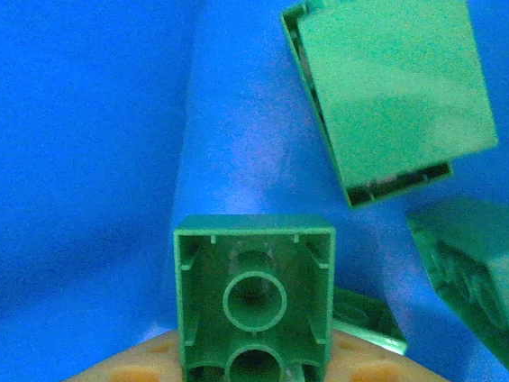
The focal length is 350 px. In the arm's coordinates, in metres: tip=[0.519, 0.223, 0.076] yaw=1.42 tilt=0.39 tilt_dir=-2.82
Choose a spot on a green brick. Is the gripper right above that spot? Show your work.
Green brick: at (255, 306)
Spot straight below the gripper: (252, 349)
Error right in the picture ≈ 0.003 m
Error up in the picture ≈ 0.016 m
Picture right, in the arm's axes = (cos(yaw), sin(yaw)) = (cos(1.42), sin(1.42)) = (0.150, 0.989)
Picture up, in the arm's axes = (-sin(yaw), cos(yaw)) = (-0.989, 0.150)
Move = error right · picture right + error up · picture up = 0.003 · (0.150, 0.989) + 0.016 · (-0.989, 0.150) = (-0.015, 0.005) m
New position = tip + move = (0.519, 0.223) + (-0.015, 0.005) = (0.504, 0.228) m
Distance to move = √((-0.015)² + 0.005²) = 0.016 m
Lined up (within 0.02 m)? 0.016 < 0.02, so yes
